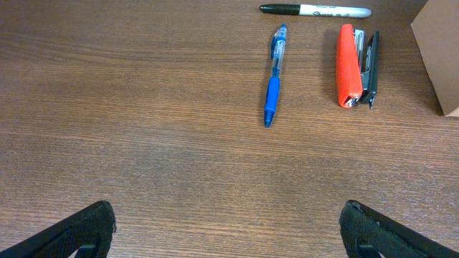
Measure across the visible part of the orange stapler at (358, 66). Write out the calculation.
Physical size ≈ 4.1 cm
Edge pixels: (336, 65), (377, 67)
Size in the image = √((377 − 336)² + (67 − 65)²) = 41 px
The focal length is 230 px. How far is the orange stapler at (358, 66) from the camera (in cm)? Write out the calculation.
Distance from the camera = focal length × physical size / size in the image = 230 × 4.1 / 41 = 23.0 cm
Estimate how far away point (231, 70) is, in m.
0.264
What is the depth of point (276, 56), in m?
0.261
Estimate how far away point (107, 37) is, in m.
0.301
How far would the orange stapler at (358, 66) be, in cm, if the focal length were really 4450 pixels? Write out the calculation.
Distance from the camera = focal length × physical size / size in the image = 4450 × 4.1 / 41 = 445.0 cm
